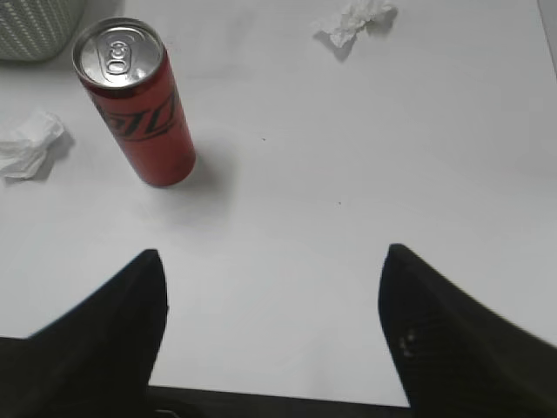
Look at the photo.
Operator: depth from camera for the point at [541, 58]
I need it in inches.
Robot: I'd estimate 17.2 inches.
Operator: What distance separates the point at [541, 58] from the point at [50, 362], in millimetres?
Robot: Just about 503 millimetres.
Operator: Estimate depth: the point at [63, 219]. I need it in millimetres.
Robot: 356 millimetres from the camera.
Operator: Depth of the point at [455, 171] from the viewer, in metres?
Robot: Approximately 0.383 metres.
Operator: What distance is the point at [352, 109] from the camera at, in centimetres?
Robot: About 40.6 centimetres from the camera.
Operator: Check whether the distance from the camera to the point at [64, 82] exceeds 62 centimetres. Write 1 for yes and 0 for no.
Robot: 0
